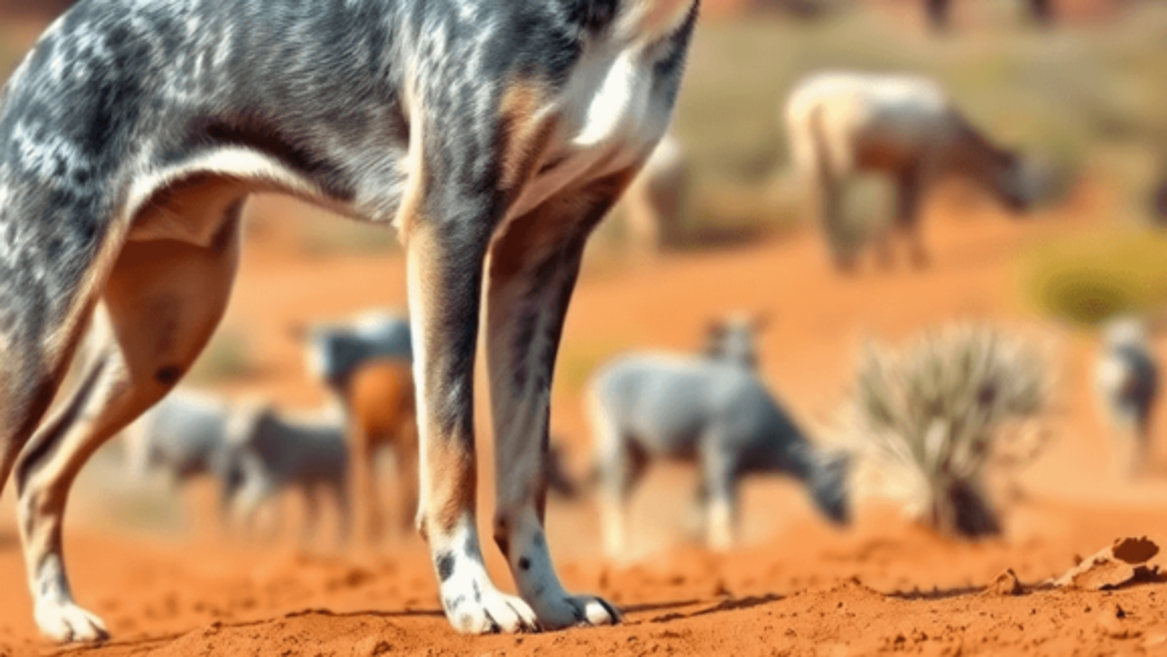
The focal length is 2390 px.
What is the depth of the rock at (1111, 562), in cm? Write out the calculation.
Edges: (1052, 579), (1158, 555)
Real size ≈ 29.9 cm
Apparent size = sqrt((1158 - 1052)^2 + (579 - 555)^2) = 109 px
Distance from the camera = focal length * real size / apparent size = 2390 * 29.9 / 109 = 655.6 cm
